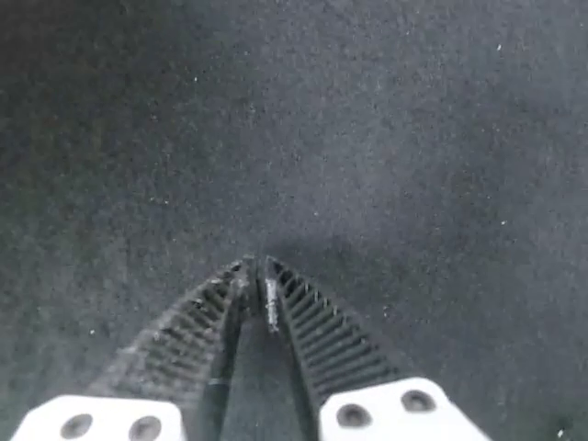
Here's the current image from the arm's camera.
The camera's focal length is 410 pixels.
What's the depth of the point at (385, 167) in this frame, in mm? about 153 mm
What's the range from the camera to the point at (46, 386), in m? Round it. about 0.13 m
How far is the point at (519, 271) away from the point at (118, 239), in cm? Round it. about 15 cm
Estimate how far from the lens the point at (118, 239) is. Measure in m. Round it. about 0.13 m
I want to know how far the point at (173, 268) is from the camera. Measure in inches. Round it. about 5 in
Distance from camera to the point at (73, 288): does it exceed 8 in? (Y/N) N
